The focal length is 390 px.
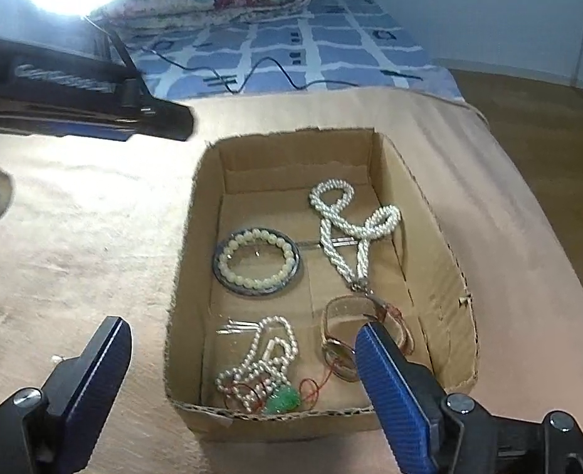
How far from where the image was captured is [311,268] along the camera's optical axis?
1.025ft

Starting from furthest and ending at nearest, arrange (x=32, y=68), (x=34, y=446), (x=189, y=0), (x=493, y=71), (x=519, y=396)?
1. (x=493, y=71)
2. (x=189, y=0)
3. (x=519, y=396)
4. (x=32, y=68)
5. (x=34, y=446)

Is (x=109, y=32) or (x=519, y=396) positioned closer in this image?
(x=519, y=396)

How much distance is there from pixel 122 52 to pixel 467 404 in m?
0.685

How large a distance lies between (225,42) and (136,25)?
0.371 meters

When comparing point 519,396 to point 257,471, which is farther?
point 519,396

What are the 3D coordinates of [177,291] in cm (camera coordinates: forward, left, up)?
(22.4, 6.8, -3.3)

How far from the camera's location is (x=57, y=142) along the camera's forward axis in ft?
1.657

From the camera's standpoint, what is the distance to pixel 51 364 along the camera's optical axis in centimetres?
24.6

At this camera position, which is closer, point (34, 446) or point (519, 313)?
point (34, 446)

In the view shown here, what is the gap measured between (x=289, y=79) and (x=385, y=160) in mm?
343

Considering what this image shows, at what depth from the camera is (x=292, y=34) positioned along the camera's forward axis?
87.9cm

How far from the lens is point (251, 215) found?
0.358 meters

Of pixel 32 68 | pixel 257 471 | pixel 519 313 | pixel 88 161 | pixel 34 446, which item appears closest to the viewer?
pixel 34 446

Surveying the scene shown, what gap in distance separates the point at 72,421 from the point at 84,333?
235 millimetres

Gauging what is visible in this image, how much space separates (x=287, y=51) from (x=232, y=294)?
2.188ft

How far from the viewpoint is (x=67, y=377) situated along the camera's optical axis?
8.0 cm

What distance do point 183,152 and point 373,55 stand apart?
0.522 meters

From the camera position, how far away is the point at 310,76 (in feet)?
2.125

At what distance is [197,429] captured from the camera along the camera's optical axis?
19.7cm

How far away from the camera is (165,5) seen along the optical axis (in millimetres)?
951

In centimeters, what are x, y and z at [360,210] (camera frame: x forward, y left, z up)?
(35.7, -6.5, 2.4)

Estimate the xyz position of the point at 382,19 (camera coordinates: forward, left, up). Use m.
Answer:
(1.027, -0.297, 0.655)
